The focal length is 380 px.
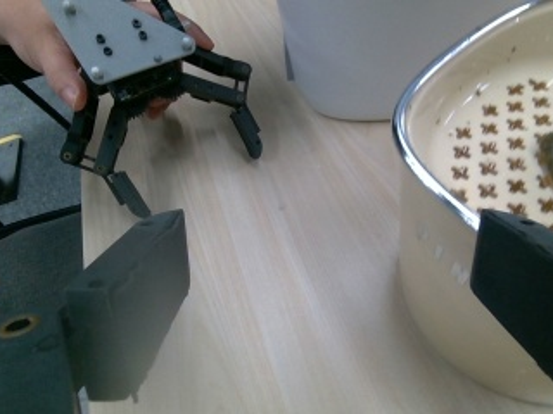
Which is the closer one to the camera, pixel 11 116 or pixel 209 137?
pixel 209 137

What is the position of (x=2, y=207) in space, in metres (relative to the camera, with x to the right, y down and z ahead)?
(-0.903, 0.003, 1.282)

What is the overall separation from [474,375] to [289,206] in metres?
0.16

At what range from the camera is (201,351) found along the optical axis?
23.0 centimetres

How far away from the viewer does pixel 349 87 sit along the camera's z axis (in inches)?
11.12

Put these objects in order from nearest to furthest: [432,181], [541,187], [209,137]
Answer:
[432,181] < [541,187] < [209,137]

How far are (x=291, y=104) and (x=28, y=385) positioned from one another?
314mm

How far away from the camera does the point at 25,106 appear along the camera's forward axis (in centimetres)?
158.9

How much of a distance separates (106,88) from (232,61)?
0.09 m

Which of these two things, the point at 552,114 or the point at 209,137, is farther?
the point at 209,137

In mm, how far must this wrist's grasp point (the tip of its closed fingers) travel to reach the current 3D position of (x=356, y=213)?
159

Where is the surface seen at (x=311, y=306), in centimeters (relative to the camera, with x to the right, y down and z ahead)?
(2.2, 6.2, 23.3)

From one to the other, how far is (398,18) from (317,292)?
18.0cm

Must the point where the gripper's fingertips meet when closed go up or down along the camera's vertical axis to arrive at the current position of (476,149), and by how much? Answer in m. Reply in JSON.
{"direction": "up", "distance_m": 0.031}

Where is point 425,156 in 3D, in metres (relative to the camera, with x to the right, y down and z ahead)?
(0.061, -0.021, 0.150)

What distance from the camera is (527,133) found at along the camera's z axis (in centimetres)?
15.2

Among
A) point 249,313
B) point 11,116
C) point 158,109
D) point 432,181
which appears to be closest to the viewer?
point 432,181

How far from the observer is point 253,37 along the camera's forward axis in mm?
410

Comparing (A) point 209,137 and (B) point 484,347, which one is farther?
(A) point 209,137

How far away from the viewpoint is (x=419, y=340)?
0.21m

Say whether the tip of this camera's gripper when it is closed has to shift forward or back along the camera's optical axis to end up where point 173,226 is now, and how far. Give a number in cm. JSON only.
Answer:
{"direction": "back", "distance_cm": 2.0}

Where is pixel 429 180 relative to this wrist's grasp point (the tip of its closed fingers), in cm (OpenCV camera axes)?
(3.3, -1.5, 0.4)

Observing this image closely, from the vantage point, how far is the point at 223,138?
12.98 inches

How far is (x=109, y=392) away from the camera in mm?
70

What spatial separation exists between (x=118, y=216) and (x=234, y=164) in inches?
3.91

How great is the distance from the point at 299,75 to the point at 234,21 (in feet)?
0.58

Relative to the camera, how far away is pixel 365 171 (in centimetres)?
28.4
